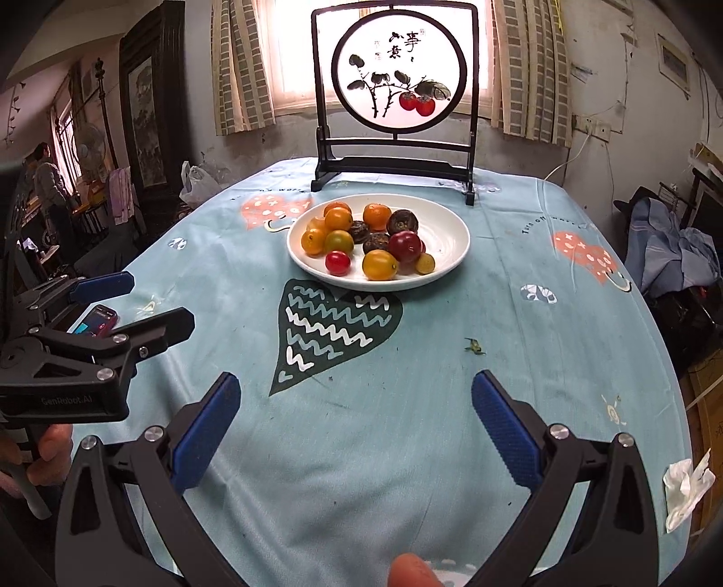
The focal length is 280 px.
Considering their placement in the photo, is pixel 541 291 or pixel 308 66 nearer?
pixel 541 291

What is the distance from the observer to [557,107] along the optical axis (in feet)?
2.096

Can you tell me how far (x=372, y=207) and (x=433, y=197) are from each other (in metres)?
0.194

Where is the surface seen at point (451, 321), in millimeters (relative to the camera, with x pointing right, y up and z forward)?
(100, -28, 286)

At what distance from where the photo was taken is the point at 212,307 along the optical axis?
0.324 metres

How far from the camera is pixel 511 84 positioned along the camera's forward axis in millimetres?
630

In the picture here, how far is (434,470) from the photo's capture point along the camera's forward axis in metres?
0.172

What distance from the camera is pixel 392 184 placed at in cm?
59.7

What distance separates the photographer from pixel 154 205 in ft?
4.718

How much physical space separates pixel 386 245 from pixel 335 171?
37.8 centimetres

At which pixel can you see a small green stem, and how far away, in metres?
(473,347), 0.255 metres

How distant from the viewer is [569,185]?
0.903 meters

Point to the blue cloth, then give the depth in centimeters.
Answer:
[520, 343], 25.0 centimeters

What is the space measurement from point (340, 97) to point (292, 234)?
1.319 ft

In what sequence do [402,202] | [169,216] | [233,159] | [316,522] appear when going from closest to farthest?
[316,522]
[402,202]
[233,159]
[169,216]

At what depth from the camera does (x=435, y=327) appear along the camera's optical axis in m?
0.283

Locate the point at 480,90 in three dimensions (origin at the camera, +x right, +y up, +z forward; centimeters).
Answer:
(51.1, 85.5, 84.2)

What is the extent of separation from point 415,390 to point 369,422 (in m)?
0.049

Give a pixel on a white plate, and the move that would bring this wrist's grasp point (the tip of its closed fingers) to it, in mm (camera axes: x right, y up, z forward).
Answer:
(452, 239), offset (136, 116, 253)

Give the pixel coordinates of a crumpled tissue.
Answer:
(685, 490)

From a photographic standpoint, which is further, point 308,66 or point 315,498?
point 308,66
